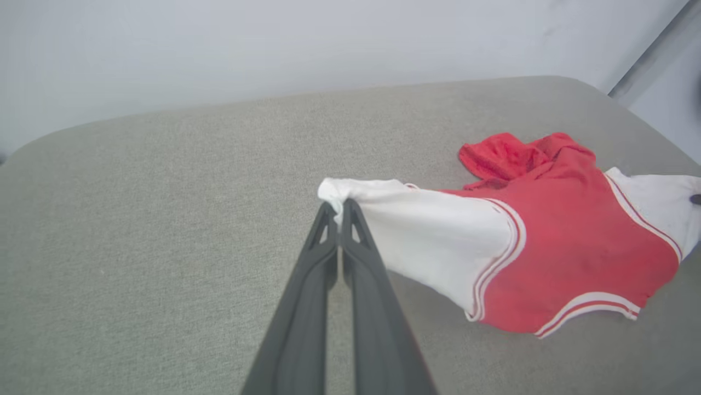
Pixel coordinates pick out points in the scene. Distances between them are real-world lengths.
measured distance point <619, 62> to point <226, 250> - 129.9 cm
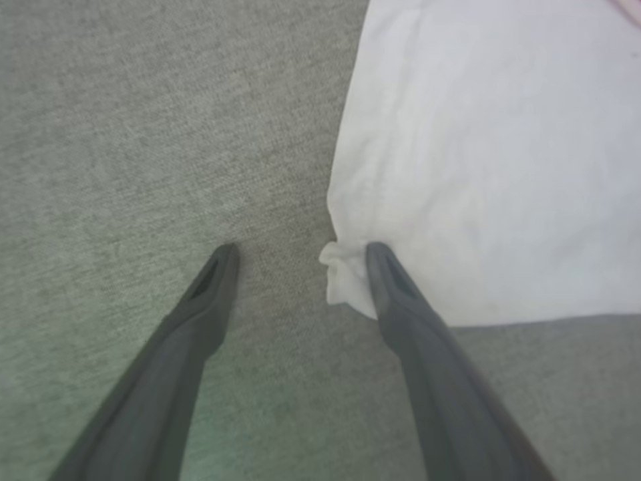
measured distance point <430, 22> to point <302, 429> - 13.3 cm
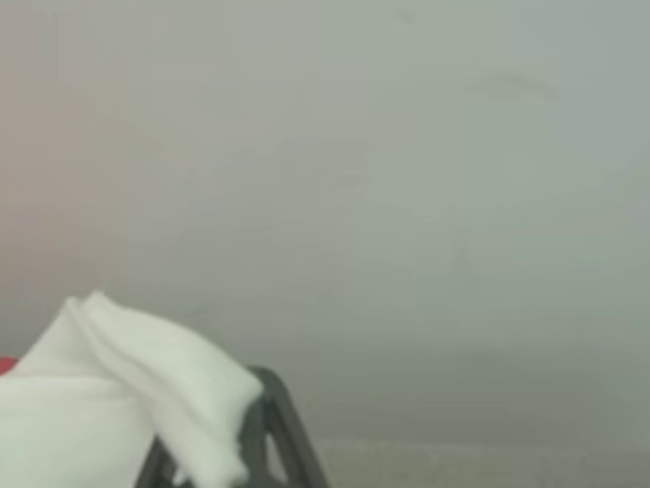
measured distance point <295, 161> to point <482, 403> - 22.9 cm
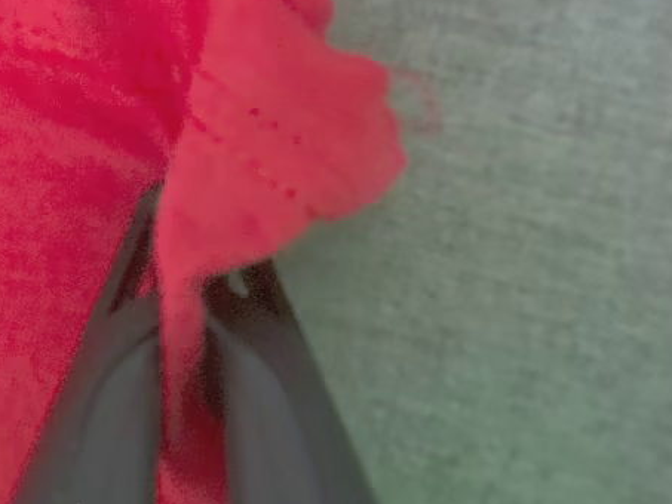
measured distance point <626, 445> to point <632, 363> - 1.2 cm
